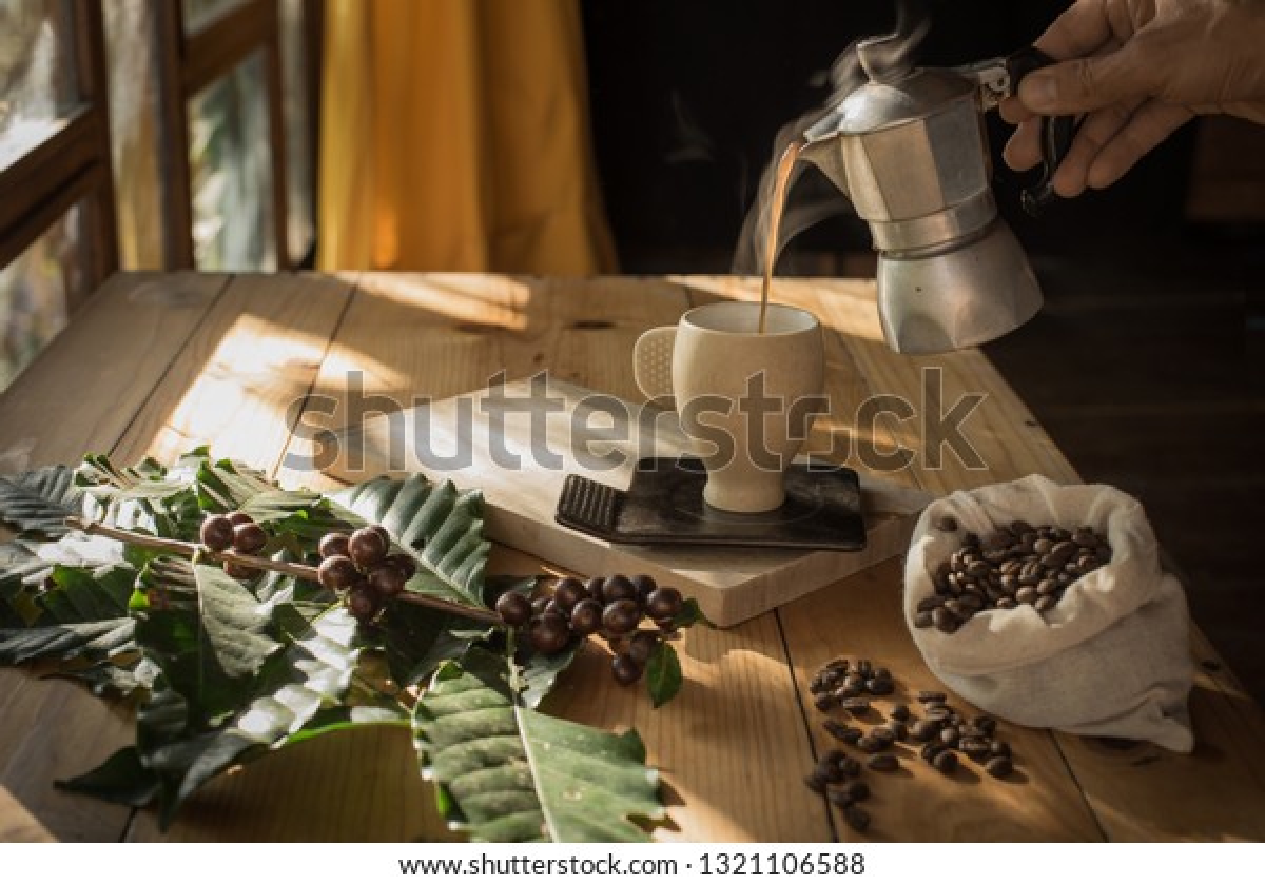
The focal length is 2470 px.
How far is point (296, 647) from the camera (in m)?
0.988
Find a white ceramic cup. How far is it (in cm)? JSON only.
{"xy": [738, 392], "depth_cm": 111.6}
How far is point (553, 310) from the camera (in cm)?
154.8
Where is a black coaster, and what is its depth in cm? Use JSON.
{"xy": [703, 523], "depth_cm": 112.6}
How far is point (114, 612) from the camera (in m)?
1.024
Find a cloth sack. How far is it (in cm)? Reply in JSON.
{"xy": [1076, 637], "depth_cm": 98.0}
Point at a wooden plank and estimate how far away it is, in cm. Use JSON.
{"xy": [561, 451], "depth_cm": 125.1}
